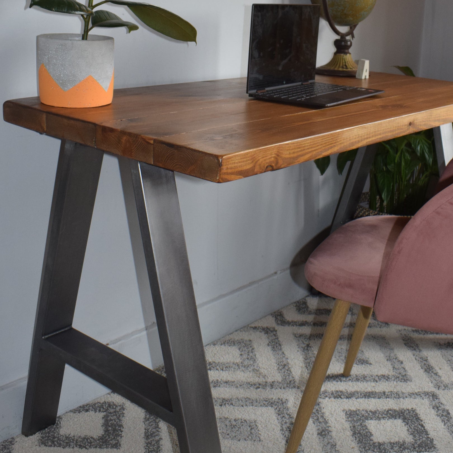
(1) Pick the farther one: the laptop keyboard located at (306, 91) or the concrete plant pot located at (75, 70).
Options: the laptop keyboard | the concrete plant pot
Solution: the laptop keyboard
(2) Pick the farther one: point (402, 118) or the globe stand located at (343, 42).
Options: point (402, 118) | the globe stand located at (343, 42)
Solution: the globe stand located at (343, 42)
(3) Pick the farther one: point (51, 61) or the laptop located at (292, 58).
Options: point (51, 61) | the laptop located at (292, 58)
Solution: the laptop located at (292, 58)
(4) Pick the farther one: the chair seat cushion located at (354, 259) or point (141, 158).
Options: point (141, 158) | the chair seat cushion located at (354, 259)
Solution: the chair seat cushion located at (354, 259)
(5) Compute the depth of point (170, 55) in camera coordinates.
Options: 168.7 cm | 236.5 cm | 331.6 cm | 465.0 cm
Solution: 236.5 cm
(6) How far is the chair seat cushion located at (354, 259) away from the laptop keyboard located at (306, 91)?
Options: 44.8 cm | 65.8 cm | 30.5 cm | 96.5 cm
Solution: 44.8 cm
